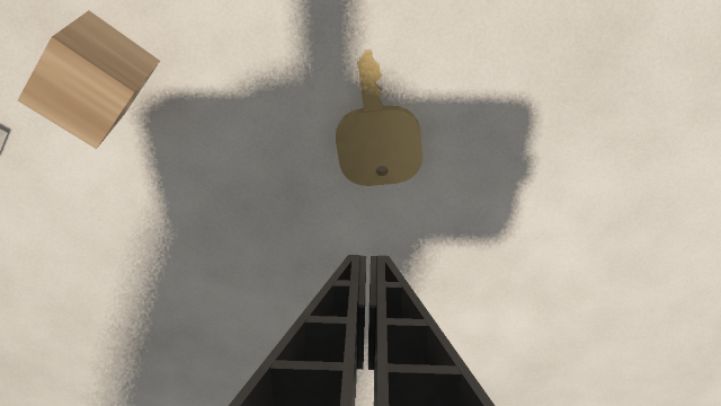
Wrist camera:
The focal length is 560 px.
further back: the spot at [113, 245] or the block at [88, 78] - the spot at [113, 245]
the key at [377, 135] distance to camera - 17 centimeters
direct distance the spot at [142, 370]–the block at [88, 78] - 15 centimeters
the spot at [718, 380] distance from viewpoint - 25 centimeters
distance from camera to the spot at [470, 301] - 22 centimeters
